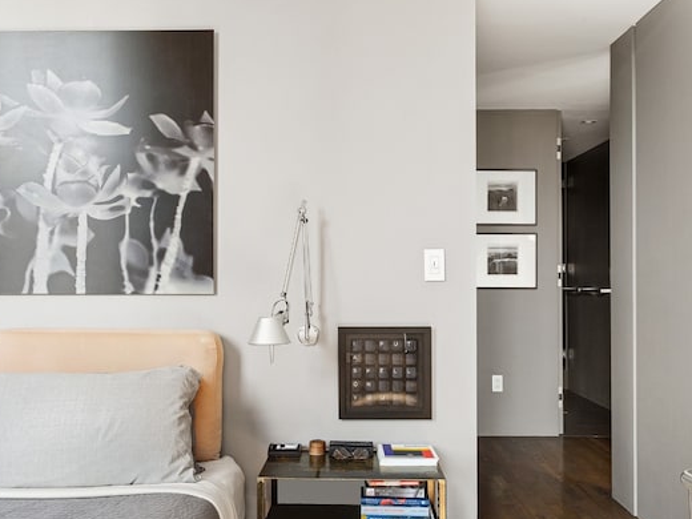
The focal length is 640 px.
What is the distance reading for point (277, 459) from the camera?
2.37 metres

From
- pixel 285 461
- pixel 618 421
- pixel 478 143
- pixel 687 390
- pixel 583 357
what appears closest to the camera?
pixel 285 461

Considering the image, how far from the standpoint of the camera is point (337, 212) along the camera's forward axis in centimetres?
259

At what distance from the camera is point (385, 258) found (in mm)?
2590

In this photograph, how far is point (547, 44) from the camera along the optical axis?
379 cm

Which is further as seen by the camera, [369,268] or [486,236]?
[486,236]

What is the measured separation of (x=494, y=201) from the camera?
5.23 m

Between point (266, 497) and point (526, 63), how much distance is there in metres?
3.10

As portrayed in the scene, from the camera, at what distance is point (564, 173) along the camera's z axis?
742 centimetres

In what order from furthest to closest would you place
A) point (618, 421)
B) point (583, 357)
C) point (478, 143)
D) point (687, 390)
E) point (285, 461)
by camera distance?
point (583, 357), point (478, 143), point (618, 421), point (687, 390), point (285, 461)

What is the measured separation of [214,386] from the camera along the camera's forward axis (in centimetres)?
242

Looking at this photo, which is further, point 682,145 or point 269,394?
point 682,145

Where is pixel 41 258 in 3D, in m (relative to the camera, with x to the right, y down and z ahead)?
(-1.23, 0.00, 2.55)

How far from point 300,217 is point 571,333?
525 cm

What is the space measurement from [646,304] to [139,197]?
101 inches

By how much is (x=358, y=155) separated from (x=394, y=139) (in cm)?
16

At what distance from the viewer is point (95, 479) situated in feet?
6.59

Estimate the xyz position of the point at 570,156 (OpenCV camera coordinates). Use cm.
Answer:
(244, -113, 713)

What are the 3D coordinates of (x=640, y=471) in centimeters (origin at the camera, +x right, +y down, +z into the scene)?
(154, 111, 344)

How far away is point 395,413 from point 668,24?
2267 millimetres

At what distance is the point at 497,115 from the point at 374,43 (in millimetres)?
2854

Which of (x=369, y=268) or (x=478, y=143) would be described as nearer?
(x=369, y=268)

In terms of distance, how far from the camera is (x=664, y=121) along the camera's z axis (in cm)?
320
